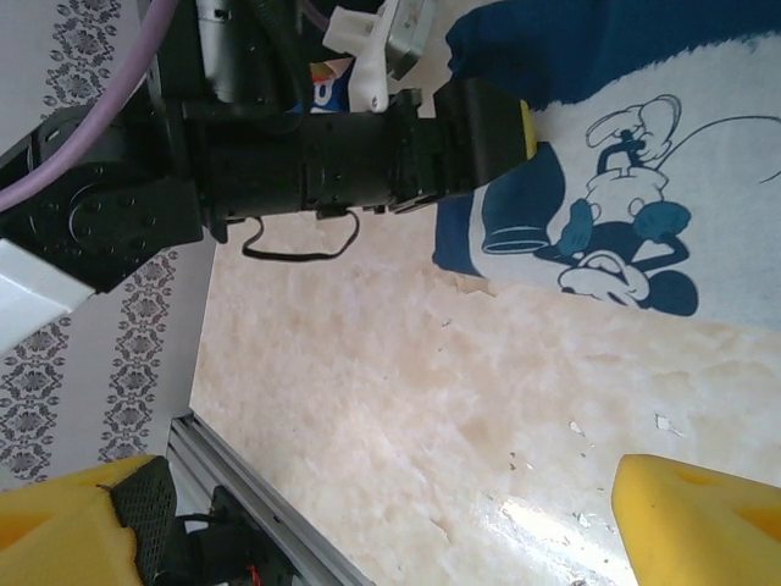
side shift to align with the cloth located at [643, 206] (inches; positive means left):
-5.2
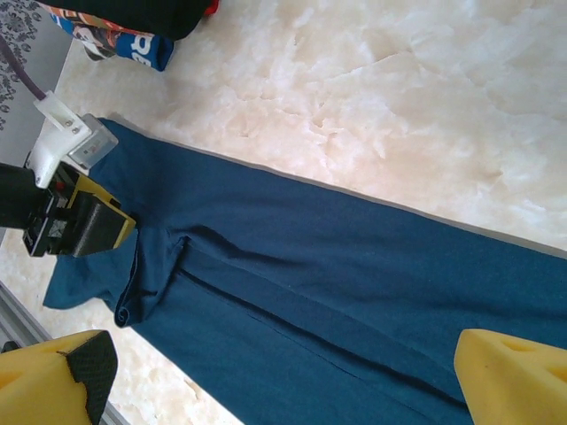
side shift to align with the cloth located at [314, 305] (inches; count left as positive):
-1.0
